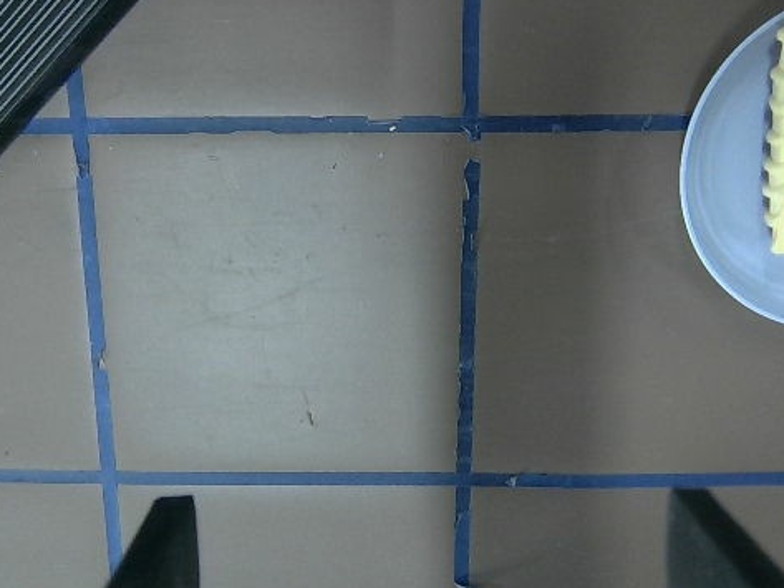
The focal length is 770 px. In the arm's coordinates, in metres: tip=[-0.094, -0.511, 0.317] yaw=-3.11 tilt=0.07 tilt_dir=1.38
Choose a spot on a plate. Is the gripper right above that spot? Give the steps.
Plate: at (720, 178)
Going straight down, the gripper lands at: (396, 231)
Error right in the picture ≈ 0.196 m
Error up in the picture ≈ 0.030 m
Picture right, in the arm's axes = (cos(yaw), sin(yaw)) = (cos(-3.11), sin(-3.11)) = (-1.000, -0.032)
Picture up, in the arm's axes = (-sin(yaw), cos(yaw)) = (0.032, -1.000)
Move = error right × picture right + error up × picture up = 0.196 × (-1.000, -0.032) + 0.030 × (0.032, -1.000) = (-0.195, -0.036) m
Goal = tip + move = (-0.094, -0.511) + (-0.195, -0.036) = (-0.289, -0.547) m
Distance to move = √((-0.195)² + (-0.036)²) = 0.198 m
Lined up (within 0.02 m)? 0.198 ≥ 0.02, so no
